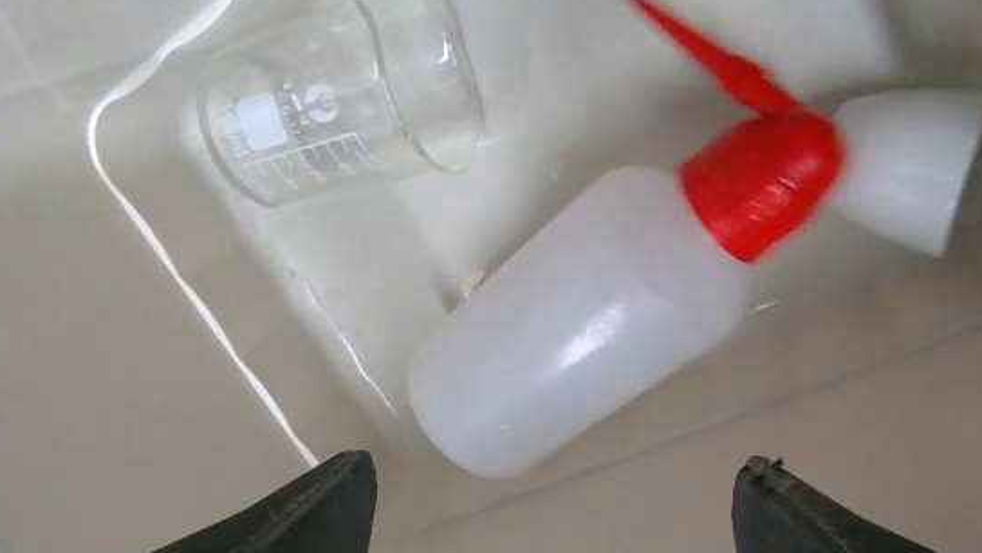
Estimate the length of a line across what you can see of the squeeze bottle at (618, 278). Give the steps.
Physical size ≈ 14.4 cm
Edges: (500, 476), (749, 62)
Size in pixels = √((749 - 500)² + (476 - 62)²) = 483 px
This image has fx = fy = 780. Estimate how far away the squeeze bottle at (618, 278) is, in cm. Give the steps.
Depth = focal length · physical size / size in pixels = 780 · 14.4 / 483 = 23.3 cm
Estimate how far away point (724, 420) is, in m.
0.255
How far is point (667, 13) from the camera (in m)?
0.233
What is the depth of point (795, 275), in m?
0.256
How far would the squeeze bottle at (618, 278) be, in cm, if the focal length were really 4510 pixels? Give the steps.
Depth = focal length · physical size / size in pixels = 4510 · 14.4 / 483 = 134.5 cm
